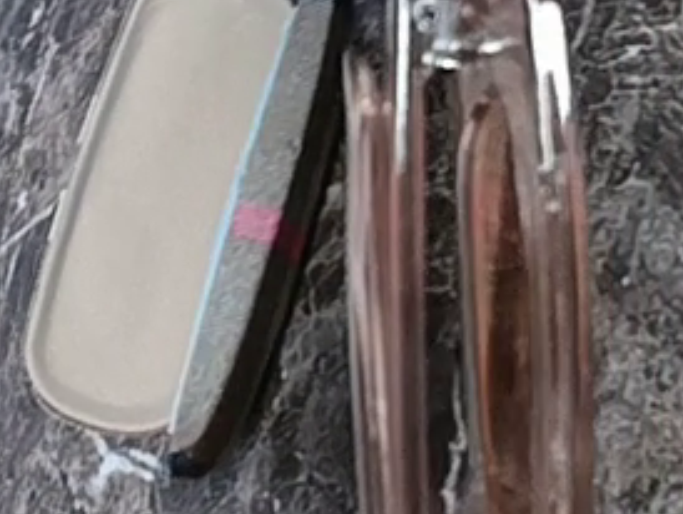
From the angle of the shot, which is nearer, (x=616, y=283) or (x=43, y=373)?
(x=616, y=283)

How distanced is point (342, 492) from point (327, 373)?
3.6cm

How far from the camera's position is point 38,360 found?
0.846 ft

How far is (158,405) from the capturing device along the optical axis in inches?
10.51

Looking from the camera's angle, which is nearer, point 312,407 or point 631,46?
point 631,46

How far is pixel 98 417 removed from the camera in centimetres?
26.2

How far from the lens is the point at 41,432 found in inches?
12.75

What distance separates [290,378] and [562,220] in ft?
0.638

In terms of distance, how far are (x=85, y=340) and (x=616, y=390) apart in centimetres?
16.0

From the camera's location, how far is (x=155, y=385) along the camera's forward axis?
10.53 inches

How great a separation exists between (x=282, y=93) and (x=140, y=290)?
89 mm

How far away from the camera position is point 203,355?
0.695ft

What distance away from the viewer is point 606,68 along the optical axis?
224 mm

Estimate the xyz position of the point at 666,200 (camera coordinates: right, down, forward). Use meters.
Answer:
(0.082, -0.013, 0.205)

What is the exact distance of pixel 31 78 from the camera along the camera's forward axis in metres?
0.400

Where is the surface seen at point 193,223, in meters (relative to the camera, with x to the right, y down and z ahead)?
(-0.049, -0.011, 0.279)

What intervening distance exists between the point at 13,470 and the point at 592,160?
25.6cm

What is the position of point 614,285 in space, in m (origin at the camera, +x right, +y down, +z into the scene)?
(0.068, 0.008, 0.208)

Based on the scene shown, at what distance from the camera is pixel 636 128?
21.5 cm

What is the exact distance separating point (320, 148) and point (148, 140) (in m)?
0.076
